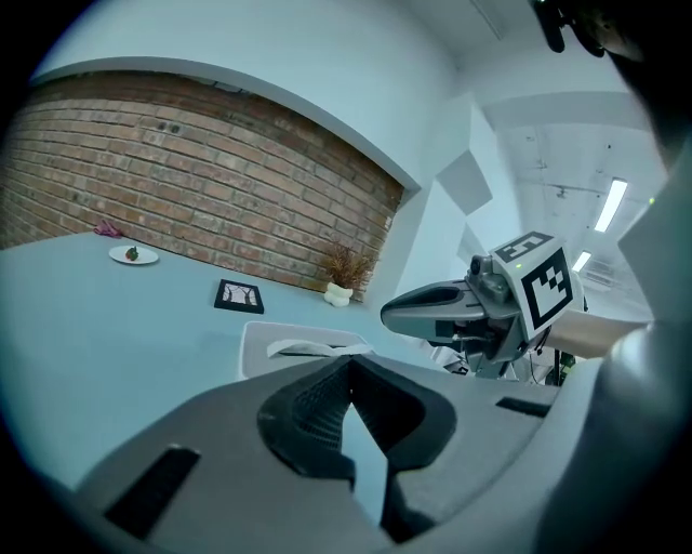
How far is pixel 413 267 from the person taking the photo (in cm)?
73.5

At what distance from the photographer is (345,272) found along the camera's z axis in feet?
1.980

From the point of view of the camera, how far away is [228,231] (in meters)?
0.517

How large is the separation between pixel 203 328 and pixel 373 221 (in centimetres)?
78.6

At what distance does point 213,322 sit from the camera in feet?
0.815

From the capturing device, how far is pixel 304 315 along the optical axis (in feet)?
1.487

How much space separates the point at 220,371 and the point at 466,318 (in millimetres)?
292

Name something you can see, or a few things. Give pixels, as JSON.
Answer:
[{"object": "box", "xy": [261, 348]}]

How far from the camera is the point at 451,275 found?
1308mm

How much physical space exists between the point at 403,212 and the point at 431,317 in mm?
781

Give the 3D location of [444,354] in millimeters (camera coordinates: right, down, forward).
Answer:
(1087, 877, 1556)

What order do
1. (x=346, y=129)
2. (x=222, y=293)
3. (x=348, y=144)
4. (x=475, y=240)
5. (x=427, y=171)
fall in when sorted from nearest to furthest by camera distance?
(x=222, y=293), (x=346, y=129), (x=348, y=144), (x=427, y=171), (x=475, y=240)

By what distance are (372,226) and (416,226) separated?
0.219 metres

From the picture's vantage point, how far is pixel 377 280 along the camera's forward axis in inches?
32.90

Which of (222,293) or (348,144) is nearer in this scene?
(222,293)

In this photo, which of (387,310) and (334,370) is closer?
(334,370)

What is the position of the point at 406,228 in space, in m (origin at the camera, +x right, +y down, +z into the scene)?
(0.289, -0.229, 0.760)

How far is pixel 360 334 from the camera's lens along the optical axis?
47.2 cm
